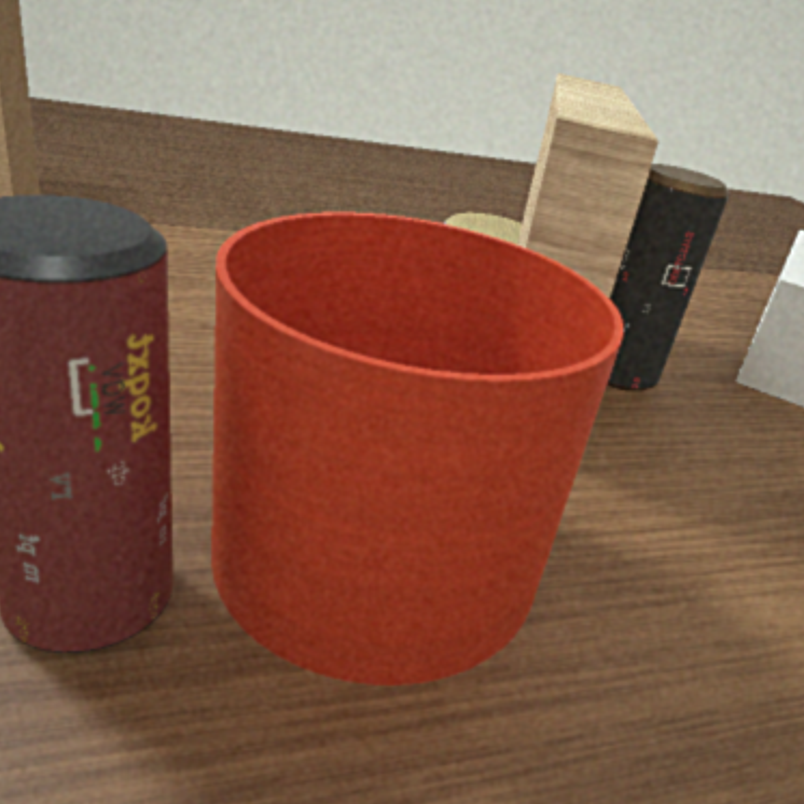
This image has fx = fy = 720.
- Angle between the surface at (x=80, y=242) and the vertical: 90 deg
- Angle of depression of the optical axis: 30 deg
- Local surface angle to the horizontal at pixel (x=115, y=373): 90 deg
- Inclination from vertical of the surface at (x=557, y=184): 0 deg
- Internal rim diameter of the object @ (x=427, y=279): 0.127 m
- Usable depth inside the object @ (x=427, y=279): 0.117 m
